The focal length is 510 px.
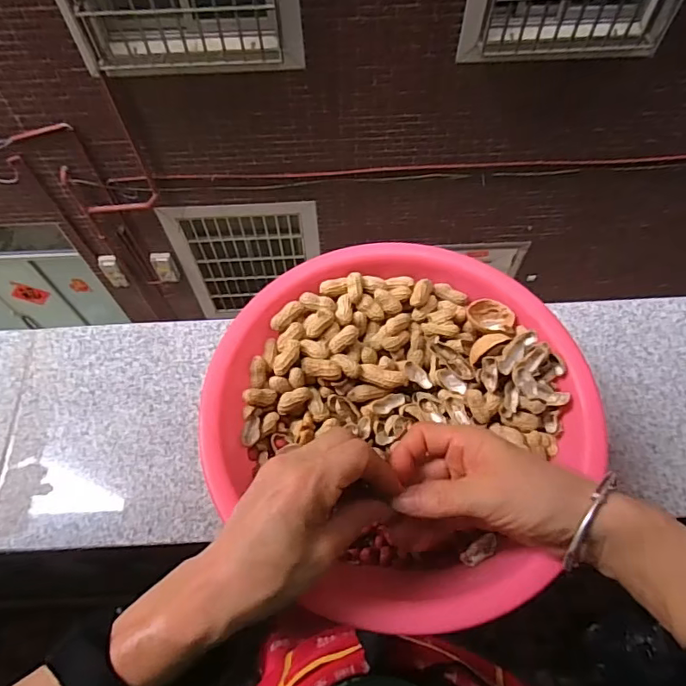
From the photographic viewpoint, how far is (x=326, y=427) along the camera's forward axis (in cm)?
37.9

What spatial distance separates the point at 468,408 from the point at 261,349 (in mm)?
161

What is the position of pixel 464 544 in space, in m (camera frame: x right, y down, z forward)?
(0.084, 0.139, 0.351)

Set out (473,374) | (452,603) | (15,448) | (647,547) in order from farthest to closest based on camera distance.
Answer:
(15,448) > (473,374) > (452,603) > (647,547)

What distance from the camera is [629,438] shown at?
41.8 cm

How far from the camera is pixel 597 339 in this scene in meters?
0.46

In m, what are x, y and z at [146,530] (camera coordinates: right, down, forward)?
(-0.152, 0.145, 0.391)

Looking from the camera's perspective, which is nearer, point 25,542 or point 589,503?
point 589,503

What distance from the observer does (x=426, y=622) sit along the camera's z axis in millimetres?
290

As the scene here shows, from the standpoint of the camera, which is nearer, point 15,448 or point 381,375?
point 381,375

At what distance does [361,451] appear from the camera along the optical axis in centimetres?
27.1

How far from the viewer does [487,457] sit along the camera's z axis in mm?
291

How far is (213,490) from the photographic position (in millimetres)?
326

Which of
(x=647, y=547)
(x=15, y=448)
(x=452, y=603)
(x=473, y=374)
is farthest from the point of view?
(x=15, y=448)

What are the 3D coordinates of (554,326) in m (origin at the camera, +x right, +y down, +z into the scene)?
(0.156, -0.012, 0.373)

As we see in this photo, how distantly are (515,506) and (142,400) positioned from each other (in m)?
0.32

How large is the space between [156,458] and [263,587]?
0.676ft

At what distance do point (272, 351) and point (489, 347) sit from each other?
0.529 ft

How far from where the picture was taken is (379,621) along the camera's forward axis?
29.2 centimetres

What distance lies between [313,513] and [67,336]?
0.34 meters

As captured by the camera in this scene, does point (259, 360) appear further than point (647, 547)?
Yes

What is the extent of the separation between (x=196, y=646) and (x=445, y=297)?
0.940ft

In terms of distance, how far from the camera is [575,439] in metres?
0.34
